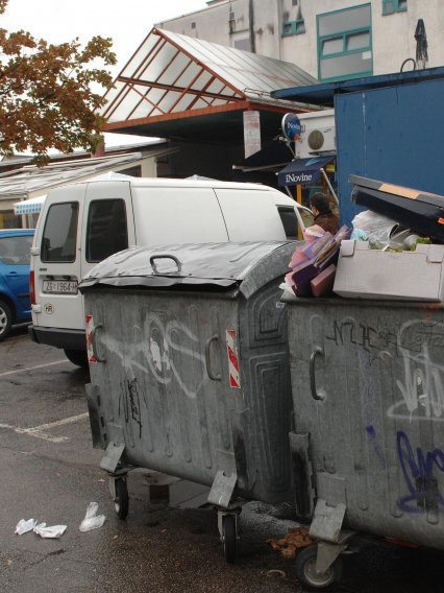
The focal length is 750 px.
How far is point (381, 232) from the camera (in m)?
3.44
